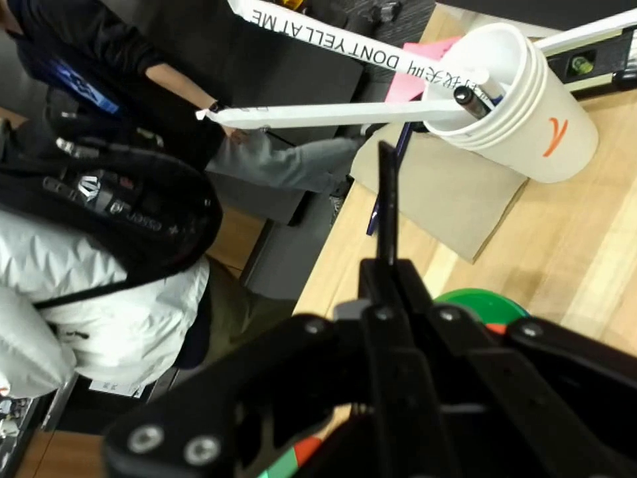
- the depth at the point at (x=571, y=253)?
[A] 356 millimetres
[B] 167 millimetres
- [A] 356 millimetres
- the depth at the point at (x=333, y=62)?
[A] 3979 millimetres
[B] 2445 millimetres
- [B] 2445 millimetres
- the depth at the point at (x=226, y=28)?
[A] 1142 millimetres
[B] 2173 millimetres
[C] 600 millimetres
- [B] 2173 millimetres
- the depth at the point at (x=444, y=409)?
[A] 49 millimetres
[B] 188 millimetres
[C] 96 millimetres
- [C] 96 millimetres
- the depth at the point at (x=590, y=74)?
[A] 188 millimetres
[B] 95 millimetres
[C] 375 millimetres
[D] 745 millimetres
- [C] 375 millimetres
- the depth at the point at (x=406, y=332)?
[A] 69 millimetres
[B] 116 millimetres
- [B] 116 millimetres
